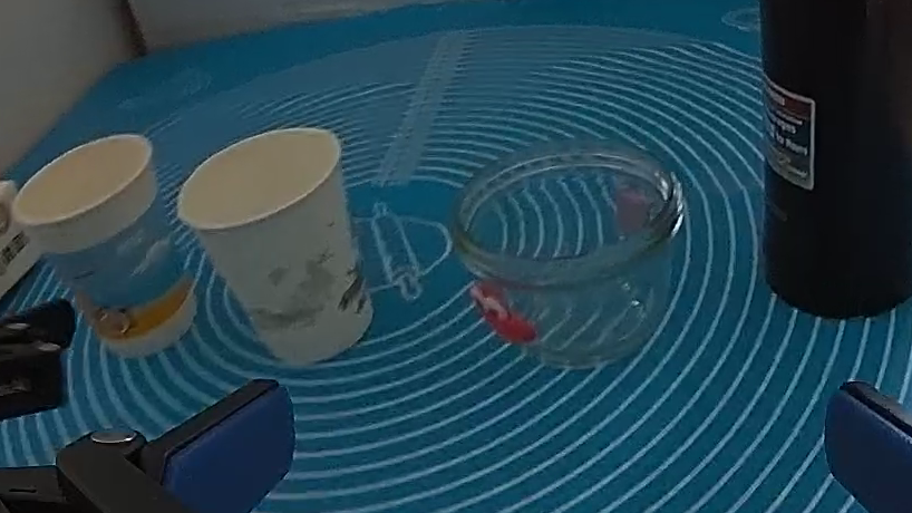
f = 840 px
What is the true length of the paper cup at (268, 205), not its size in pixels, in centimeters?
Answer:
Approximately 9.3 cm.
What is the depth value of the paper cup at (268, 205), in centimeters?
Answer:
Approximately 30.0 cm.
